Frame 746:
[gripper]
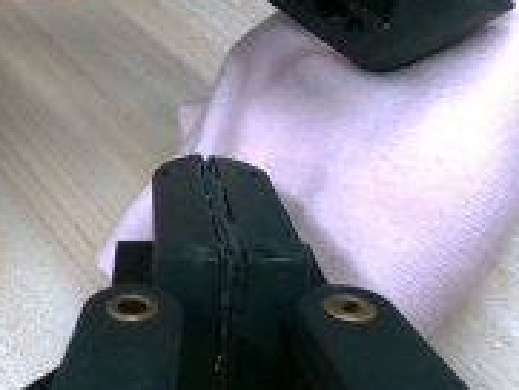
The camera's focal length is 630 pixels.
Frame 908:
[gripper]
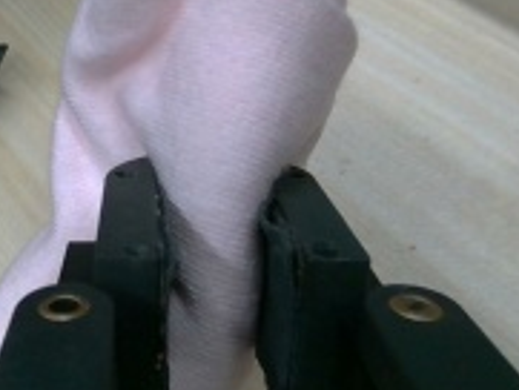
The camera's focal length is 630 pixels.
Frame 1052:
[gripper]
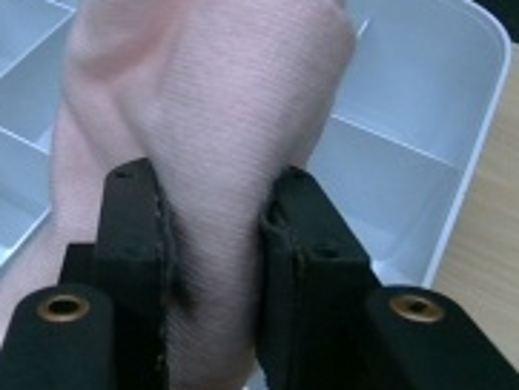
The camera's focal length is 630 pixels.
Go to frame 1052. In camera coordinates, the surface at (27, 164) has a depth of 24.5 cm.
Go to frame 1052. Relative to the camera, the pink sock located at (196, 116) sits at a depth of 9.0 cm.
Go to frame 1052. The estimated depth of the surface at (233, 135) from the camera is 8.9 cm.
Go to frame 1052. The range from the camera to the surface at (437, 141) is 32.1 cm.
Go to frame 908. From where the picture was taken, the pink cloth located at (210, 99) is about 8.8 cm away.
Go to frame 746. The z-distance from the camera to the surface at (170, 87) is 15.1 cm.
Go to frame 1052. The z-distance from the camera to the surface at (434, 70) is 31.6 cm.
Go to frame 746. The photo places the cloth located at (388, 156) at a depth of 9.2 cm.
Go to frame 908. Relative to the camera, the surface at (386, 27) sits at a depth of 18.3 cm.
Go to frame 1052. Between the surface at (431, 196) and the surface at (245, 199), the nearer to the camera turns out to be the surface at (245, 199).
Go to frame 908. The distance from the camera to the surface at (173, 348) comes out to 9.2 cm.
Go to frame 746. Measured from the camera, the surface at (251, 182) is 9.1 cm away.
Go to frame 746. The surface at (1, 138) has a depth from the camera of 15.0 cm.
